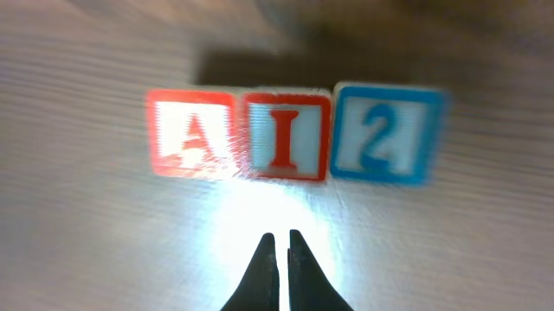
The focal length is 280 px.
Can you tell how far the cube at (387, 116) is from the camera? Use millimetres.

79

will need to grip the cube at (387, 116), how wide is it
Use millimetres.

29

